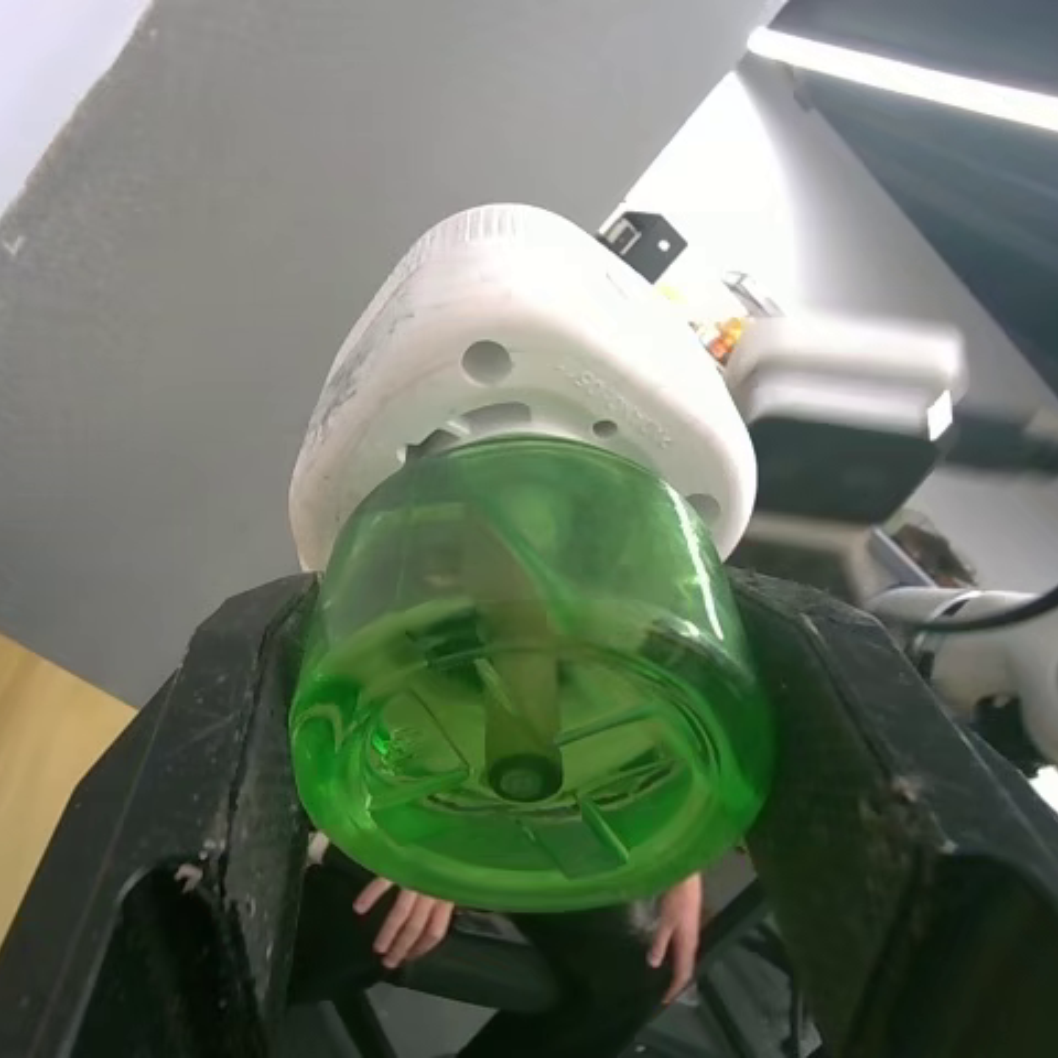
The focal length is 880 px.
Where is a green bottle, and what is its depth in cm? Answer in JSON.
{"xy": [532, 726], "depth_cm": 7.7}
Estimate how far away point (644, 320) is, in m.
0.118
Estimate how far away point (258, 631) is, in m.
0.080
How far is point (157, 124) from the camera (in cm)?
63.9
